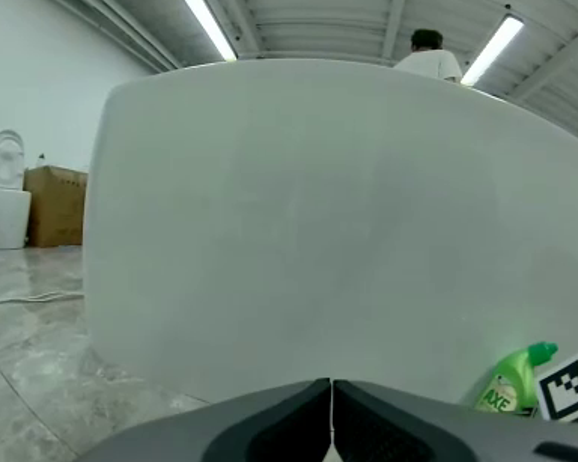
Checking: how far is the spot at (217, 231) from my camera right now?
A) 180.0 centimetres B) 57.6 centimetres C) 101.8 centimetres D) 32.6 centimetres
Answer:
D
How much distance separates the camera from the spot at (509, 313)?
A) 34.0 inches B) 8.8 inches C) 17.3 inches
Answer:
B
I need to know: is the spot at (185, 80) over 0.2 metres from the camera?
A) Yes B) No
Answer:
A
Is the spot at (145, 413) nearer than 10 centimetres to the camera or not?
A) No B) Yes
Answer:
A
